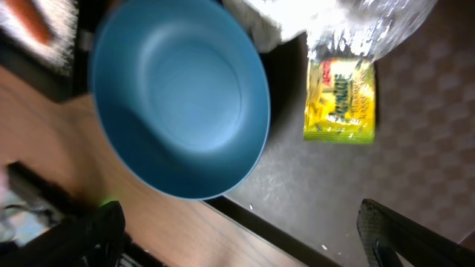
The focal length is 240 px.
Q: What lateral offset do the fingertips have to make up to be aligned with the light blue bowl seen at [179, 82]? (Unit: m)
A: Looks like 0.066 meters to the left.
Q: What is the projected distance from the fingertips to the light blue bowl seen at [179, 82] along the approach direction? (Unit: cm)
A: 20.6 centimeters along the approach axis.
